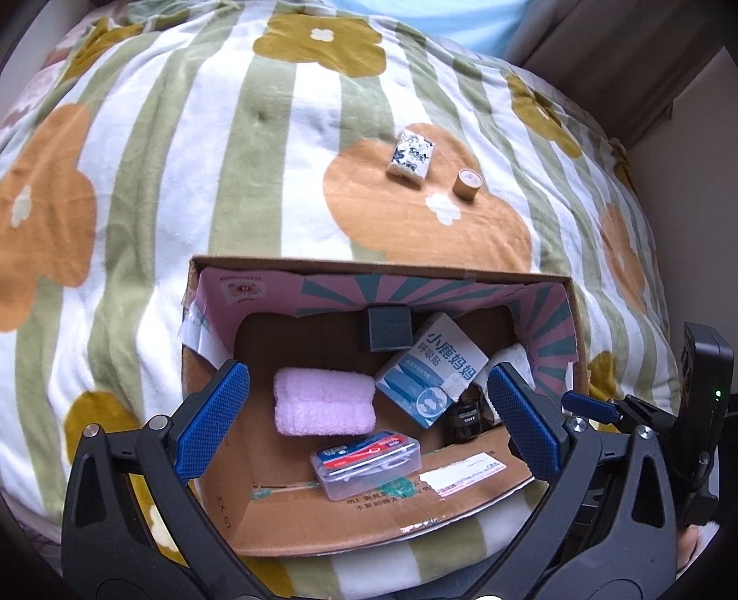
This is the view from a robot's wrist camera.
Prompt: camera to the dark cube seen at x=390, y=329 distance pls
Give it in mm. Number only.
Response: 224

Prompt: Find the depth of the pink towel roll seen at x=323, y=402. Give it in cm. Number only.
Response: 19.4

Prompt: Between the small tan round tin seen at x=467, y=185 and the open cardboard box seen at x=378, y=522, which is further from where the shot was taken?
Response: small tan round tin

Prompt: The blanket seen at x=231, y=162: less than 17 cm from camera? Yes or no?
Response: No

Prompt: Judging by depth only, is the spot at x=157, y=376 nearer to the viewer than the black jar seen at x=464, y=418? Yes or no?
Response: Yes

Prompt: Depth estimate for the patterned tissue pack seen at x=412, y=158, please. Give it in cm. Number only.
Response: 31.9

